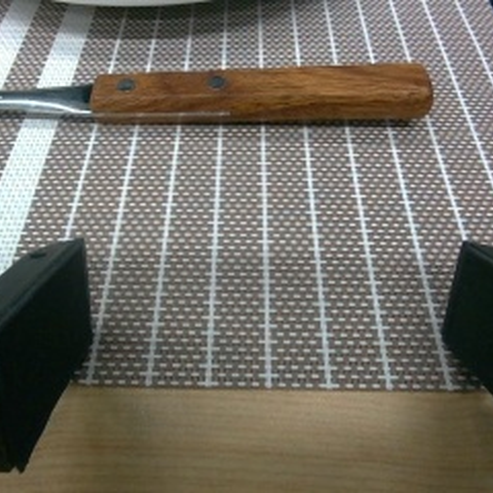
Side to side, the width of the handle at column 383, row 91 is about 1.4 cm.
